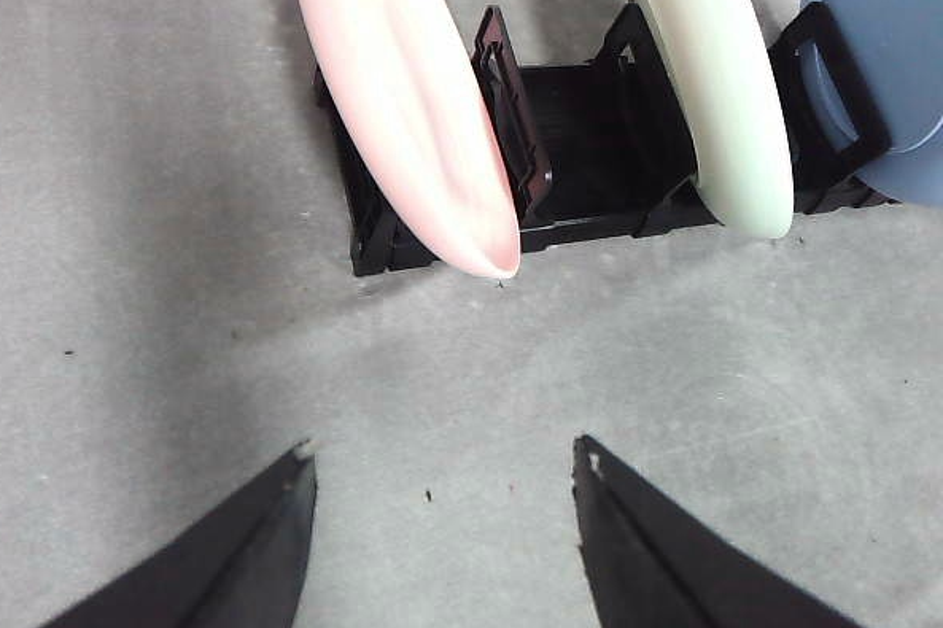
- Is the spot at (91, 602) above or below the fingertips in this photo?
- The spot at (91, 602) appears below the fingertips in the photo.
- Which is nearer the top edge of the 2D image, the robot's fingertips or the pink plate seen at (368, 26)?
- The pink plate seen at (368, 26) is nearer the top of the 2D image than the robot's fingertips.
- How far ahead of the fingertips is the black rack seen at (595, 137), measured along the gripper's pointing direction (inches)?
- 13.5 in more.
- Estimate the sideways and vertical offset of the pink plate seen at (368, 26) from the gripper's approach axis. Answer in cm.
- Shift 2.7 cm to the left and 6.8 cm up.
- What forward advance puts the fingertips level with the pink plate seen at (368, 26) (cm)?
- 15.5 cm from the fingertips.
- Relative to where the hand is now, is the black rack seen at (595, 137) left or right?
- That's right.
